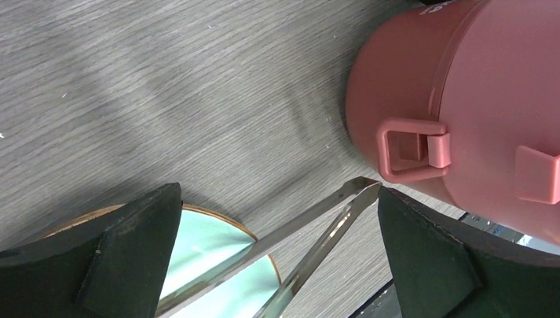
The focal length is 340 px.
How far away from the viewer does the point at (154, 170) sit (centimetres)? approx. 21.8 cm
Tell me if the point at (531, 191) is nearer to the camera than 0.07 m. no
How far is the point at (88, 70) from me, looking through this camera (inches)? approx. 7.4 in
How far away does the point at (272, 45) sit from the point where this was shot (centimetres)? approx. 23.5 cm
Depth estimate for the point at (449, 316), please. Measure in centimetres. approx. 8.6 cm
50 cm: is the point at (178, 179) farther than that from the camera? no
